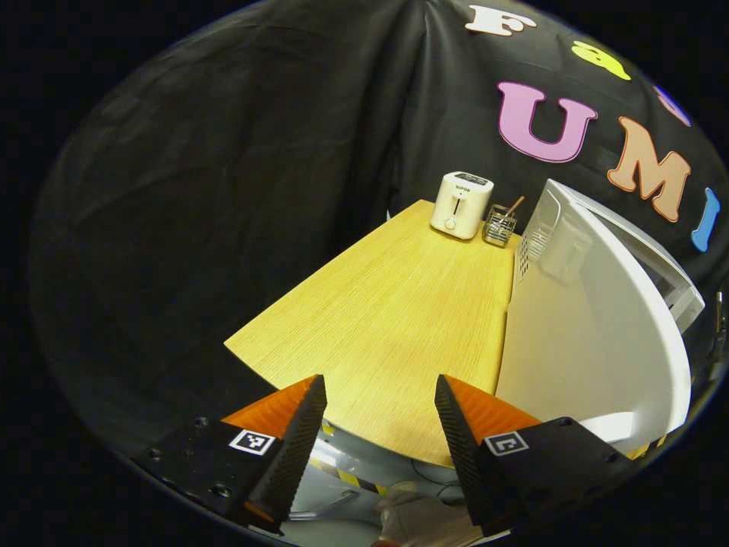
Estimate depth: the table at [383, 304].
0.383m.
Estimate depth: the surface at [209, 237].
0.363m.
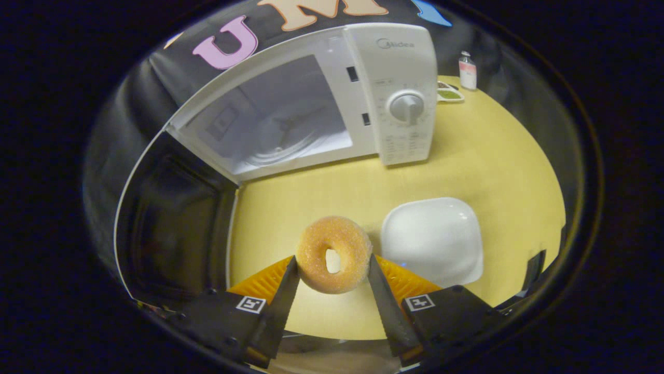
Estimate depth: the surface at [418, 234].
0.207m.
Estimate depth: the small dish at [449, 94].
0.299m.
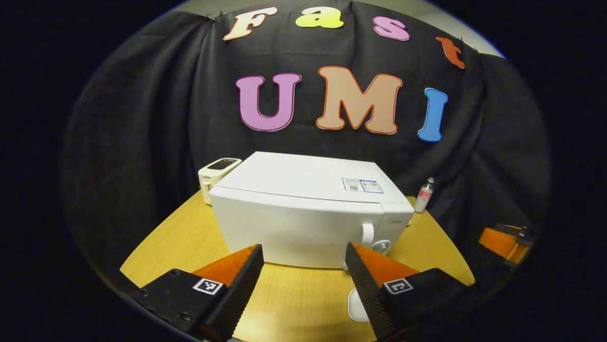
Estimate depth: the toaster at [216, 172].
0.571m.
Estimate depth: the surface at [336, 63].
0.545m.
